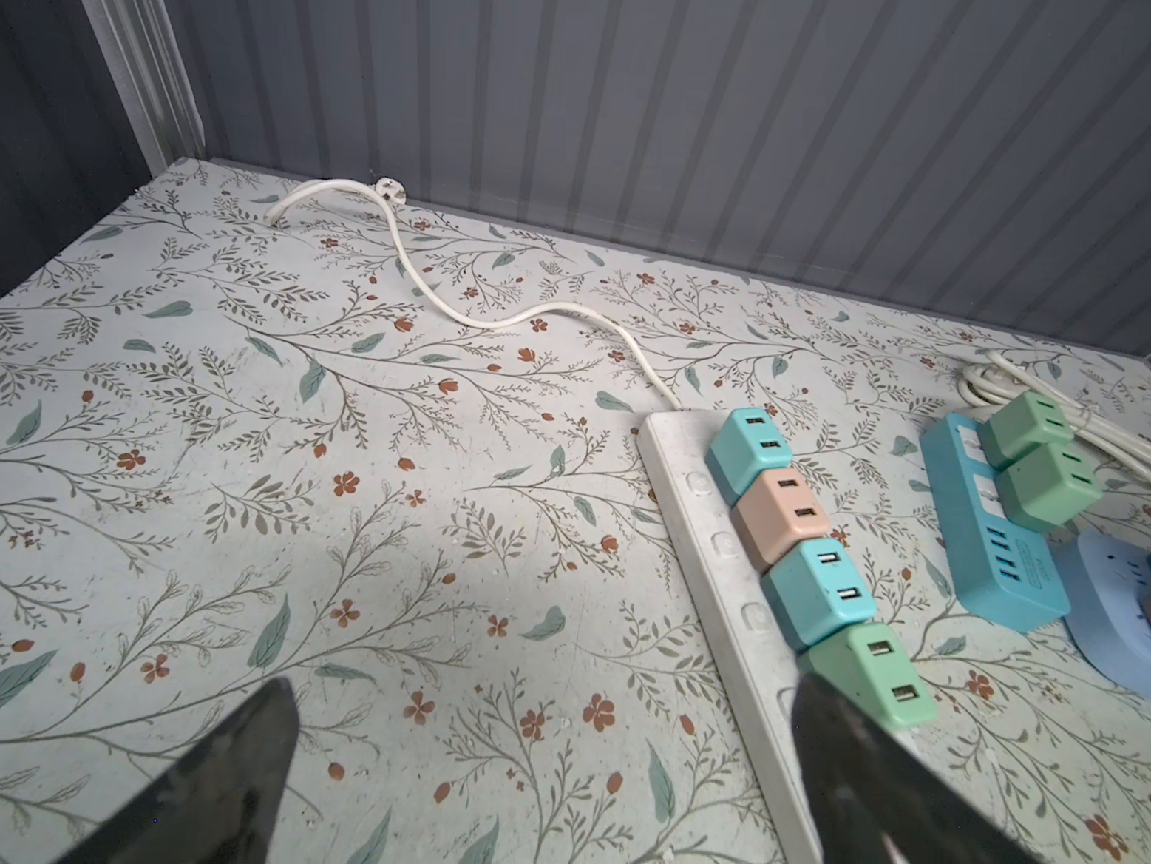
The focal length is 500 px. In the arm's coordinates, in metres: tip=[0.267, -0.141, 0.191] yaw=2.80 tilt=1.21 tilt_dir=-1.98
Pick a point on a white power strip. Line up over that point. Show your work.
White power strip: pixel (727, 560)
Spot straight below the gripper: (473, 824)
Offset right in the image ≈ 0.140 m
Offset up in the image ≈ 0.116 m
Image right, in the arm's axes = (cos(yaw), sin(yaw)) = (cos(2.80), sin(2.80)) = (-0.942, 0.335)
Image up, in the arm's axes = (-sin(yaw), cos(yaw)) = (-0.335, -0.942)
Move = offset right × image right + offset up × image up = 0.140 × (-0.942, 0.335) + 0.116 × (-0.335, -0.942) = (-0.171, -0.062) m
Goal = tip + move = (0.267, -0.141) + (-0.171, -0.062) = (0.096, -0.203) m
Distance to move = √((-0.171)² + (-0.062)²) = 0.182 m
Lined up already (within 0.02 m)? 0.182 ≥ 0.02, so no
